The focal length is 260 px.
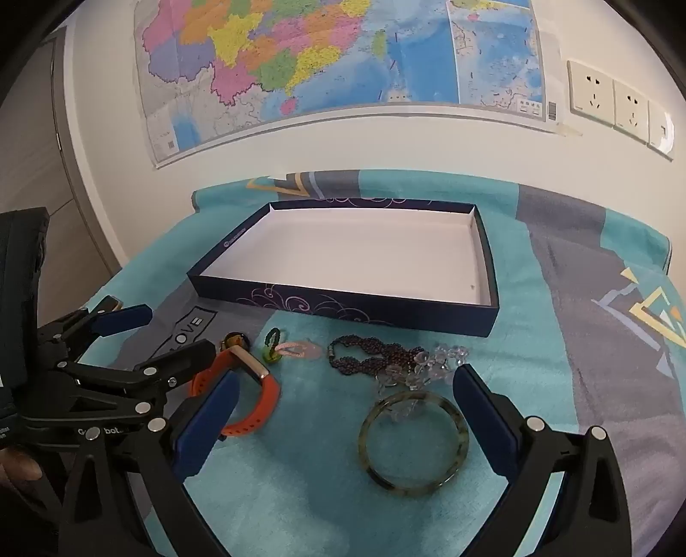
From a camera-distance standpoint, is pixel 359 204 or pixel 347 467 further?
pixel 359 204

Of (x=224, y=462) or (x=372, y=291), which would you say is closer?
(x=224, y=462)

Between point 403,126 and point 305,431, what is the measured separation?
40.1 cm

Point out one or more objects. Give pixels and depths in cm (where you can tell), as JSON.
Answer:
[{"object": "teal cloth", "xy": [535, 300], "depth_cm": 19.3}, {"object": "amber ring", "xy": [235, 340]}, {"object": "orange watch", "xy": [253, 398]}, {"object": "green bangle", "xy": [413, 443]}, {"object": "pink clip", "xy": [299, 351]}, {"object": "map", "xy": [343, 56]}]

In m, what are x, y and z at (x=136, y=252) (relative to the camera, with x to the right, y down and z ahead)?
(-0.978, -0.209, 0.941)

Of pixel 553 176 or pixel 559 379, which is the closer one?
pixel 559 379

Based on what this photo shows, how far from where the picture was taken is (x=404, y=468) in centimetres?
12.0

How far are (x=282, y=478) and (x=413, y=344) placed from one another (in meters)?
0.127

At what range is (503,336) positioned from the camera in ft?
0.570

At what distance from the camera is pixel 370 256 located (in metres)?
0.275

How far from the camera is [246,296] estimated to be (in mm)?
235

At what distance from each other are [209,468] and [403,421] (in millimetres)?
130

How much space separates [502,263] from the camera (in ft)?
0.782

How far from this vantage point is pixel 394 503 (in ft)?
0.344

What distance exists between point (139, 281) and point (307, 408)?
358mm

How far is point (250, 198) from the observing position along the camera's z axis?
49.0 cm

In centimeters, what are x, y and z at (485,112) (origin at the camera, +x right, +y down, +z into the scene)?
(20.0, -26.0, 26.4)

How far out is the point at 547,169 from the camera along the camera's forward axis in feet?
0.890
